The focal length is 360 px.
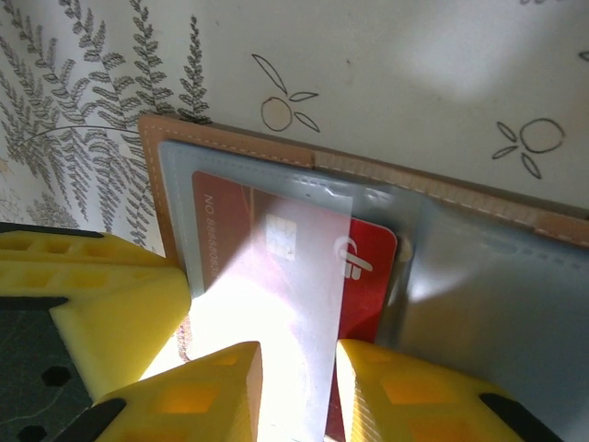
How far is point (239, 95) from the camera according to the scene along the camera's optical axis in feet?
0.28

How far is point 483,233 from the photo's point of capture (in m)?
0.06

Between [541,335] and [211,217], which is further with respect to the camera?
[211,217]

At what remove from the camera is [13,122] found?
16.4 centimetres

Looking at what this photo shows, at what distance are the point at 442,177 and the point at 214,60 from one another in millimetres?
59

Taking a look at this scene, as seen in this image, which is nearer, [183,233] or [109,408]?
[109,408]

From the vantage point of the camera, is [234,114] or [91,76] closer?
[234,114]

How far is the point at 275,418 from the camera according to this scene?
125 mm

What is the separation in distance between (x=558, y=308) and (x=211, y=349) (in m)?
0.11

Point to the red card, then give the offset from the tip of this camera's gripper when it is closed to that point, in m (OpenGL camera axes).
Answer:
(372, 276), offset (0.015, 0.023, 0.015)

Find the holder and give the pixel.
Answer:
(229, 146)

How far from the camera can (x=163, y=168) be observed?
0.335ft

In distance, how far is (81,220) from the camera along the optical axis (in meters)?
0.17

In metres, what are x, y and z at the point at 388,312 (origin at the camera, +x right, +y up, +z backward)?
(0.021, -0.021, -0.081)

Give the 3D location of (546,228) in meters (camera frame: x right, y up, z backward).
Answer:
(0.042, -0.001, -0.060)

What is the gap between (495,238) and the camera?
0.06 meters

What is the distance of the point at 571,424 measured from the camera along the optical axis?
0.07m

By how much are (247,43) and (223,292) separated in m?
0.07

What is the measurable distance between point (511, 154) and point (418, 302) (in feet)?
0.11
